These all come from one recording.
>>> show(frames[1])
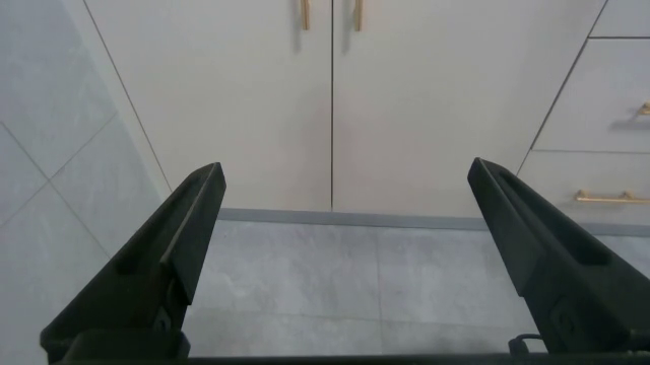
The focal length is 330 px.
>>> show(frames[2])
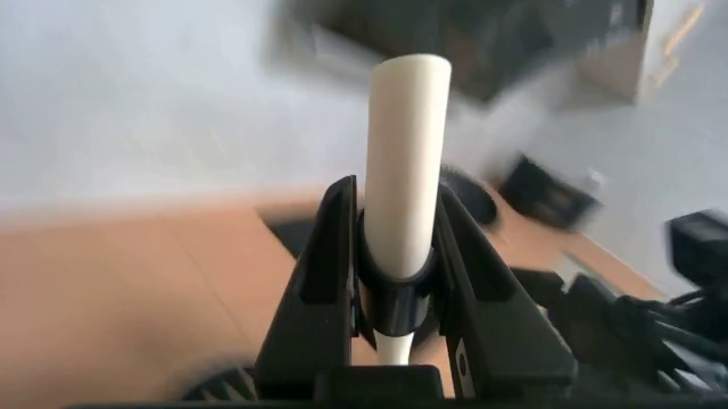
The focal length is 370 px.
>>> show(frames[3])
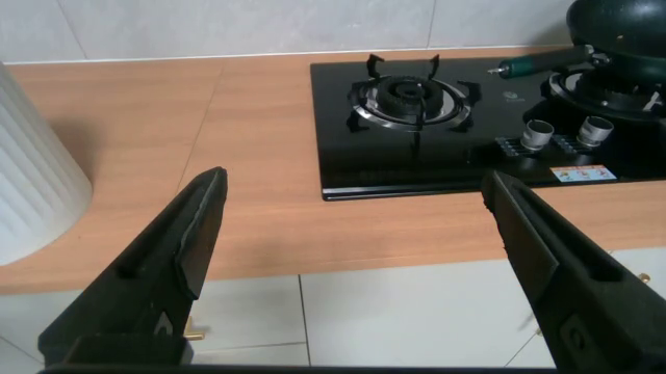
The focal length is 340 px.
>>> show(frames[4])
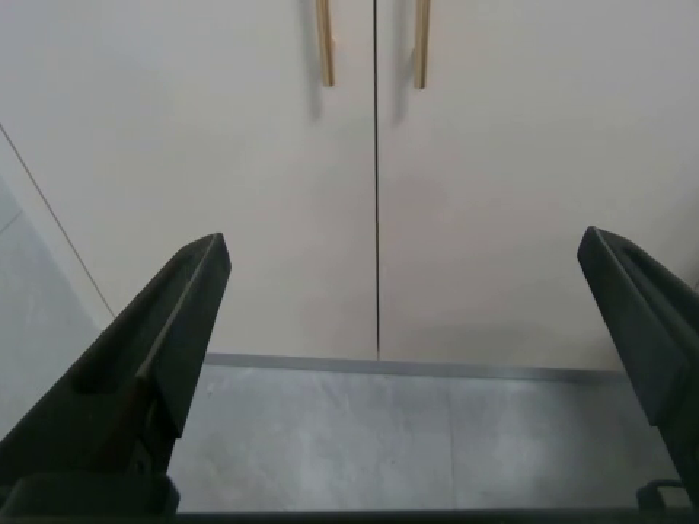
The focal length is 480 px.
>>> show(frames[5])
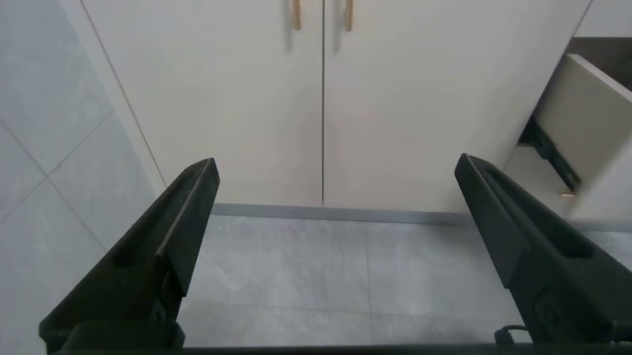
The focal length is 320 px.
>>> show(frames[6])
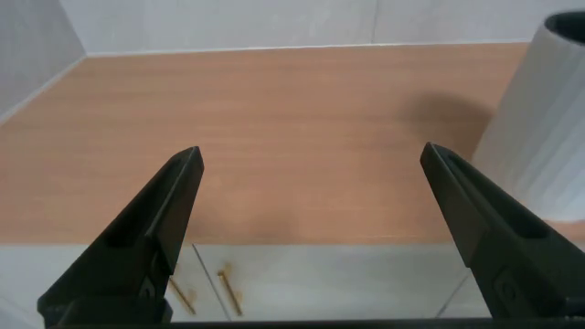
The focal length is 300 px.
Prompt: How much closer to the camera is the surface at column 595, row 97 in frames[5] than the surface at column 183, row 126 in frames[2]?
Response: 141 mm.

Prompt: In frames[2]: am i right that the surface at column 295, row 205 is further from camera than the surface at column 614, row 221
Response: No.

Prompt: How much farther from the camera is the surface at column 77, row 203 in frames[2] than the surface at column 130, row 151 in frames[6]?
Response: 86 mm.

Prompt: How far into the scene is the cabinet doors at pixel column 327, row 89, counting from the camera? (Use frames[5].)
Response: ~652 mm.

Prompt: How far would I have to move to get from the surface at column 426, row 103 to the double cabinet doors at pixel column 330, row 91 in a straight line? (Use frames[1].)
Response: ~193 mm.

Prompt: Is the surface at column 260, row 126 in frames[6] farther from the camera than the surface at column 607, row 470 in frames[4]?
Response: No.

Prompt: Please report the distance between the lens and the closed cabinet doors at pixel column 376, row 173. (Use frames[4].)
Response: ~547 mm.

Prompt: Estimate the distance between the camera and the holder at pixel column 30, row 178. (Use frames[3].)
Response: ~355 mm.

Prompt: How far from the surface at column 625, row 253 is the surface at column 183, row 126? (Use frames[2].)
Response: ~1893 mm.

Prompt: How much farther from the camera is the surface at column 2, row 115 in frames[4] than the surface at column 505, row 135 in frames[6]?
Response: 170 mm.

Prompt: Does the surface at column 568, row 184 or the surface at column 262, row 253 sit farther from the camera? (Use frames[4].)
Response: The surface at column 262, row 253.

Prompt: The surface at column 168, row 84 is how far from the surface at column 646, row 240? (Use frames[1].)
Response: ~1320 mm.

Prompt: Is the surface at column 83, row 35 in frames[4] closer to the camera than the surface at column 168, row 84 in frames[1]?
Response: Yes.

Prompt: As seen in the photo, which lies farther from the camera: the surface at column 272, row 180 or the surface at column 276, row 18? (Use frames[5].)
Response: The surface at column 272, row 180.

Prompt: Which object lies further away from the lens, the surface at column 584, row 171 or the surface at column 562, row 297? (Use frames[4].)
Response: The surface at column 562, row 297.

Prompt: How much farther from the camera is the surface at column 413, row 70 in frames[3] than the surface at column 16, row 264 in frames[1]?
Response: 226 mm.

